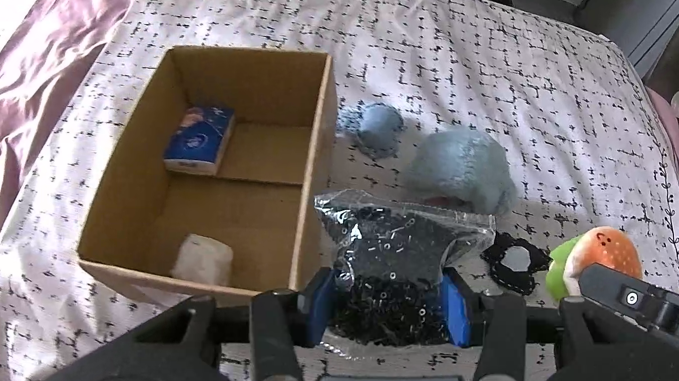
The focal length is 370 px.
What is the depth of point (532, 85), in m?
0.484
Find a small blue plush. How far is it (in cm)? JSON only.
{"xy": [377, 126], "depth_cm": 37.4}
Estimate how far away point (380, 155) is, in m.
0.373
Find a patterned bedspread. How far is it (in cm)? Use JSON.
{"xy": [494, 63], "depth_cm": 49.4}
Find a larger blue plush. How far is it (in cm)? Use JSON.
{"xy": [464, 166], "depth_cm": 29.6}
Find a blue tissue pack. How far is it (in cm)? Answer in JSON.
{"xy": [200, 139], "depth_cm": 30.5}
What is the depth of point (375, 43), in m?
0.457
